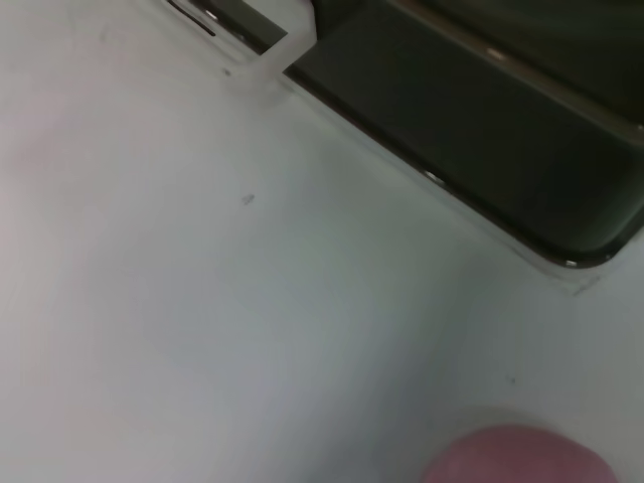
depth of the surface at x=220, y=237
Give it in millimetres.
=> Roughly 261 mm.
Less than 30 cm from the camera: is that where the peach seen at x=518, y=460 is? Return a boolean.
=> True
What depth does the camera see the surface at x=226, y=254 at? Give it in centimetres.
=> Roughly 25.9 cm.
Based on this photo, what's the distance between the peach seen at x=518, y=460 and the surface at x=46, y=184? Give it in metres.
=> Roughly 0.217 m.
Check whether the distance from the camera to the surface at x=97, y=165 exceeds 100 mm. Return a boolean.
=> True
